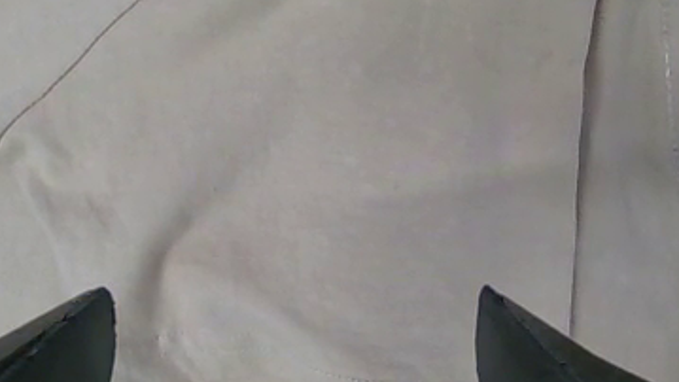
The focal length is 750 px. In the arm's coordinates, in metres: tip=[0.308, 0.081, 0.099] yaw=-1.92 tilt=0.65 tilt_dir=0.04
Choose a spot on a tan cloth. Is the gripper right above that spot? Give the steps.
Tan cloth: at (220, 46)
Where the gripper would land: (384, 201)
Error right in the image ≈ -0.053 m
Error up in the image ≈ 0.047 m
Image right, in the arm's axes = (cos(yaw), sin(yaw)) = (cos(-1.92), sin(-1.92)) = (-0.342, -0.940)
Image up, in the arm's axes = (-sin(yaw), cos(yaw)) = (0.940, -0.342)
Move = error right * image right + error up * image up = -0.053 * (-0.342, -0.940) + 0.047 * (0.940, -0.342) = (0.062, 0.034) m
New position = tip + move = (0.308, 0.081) + (0.062, 0.034) = (0.370, 0.115) m
Distance to move = sqrt(0.062^2 + 0.034^2) = 0.071 m
Lined up (within 0.02 m)? 0.071 >= 0.02, so no
